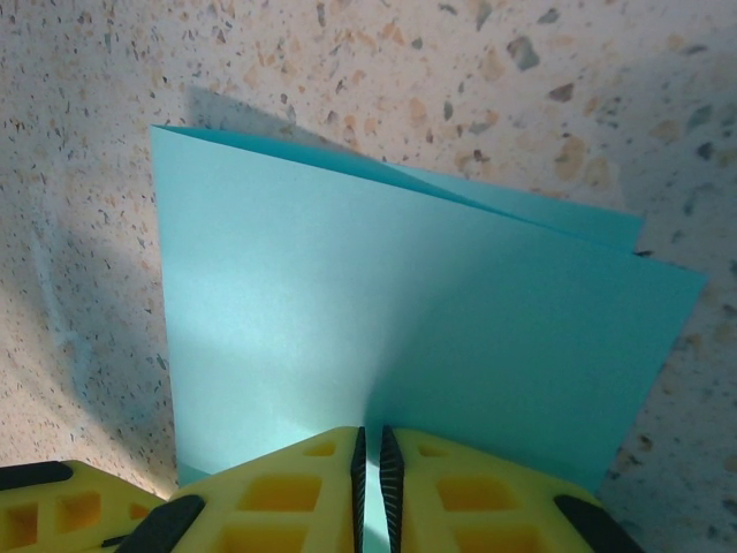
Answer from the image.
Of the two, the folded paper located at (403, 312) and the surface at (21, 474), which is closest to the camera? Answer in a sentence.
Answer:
Comparing the folded paper located at (403, 312) with the surface at (21, 474), the nearer to the camera is the folded paper located at (403, 312).
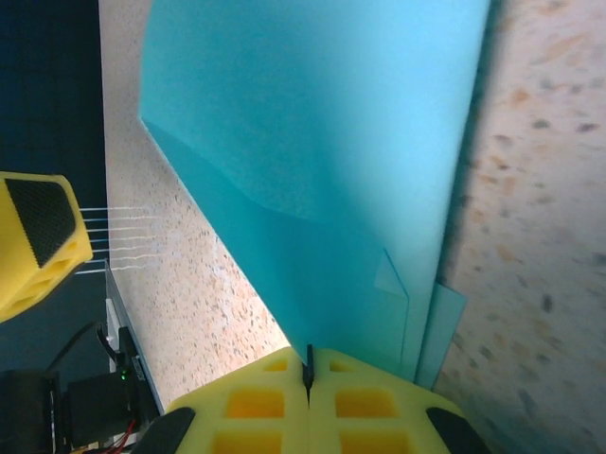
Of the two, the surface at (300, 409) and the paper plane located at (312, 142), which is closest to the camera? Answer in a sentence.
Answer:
Comparing the surface at (300, 409) with the paper plane located at (312, 142), the nearer to the camera is the surface at (300, 409).
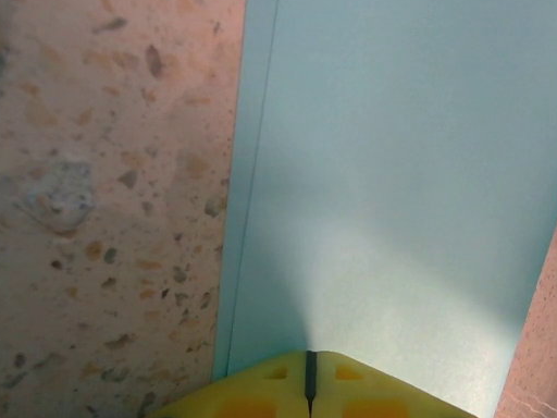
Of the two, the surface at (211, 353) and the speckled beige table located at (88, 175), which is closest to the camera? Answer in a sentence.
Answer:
Comparing the surface at (211, 353) with the speckled beige table located at (88, 175), the nearer to the camera is the speckled beige table located at (88, 175).
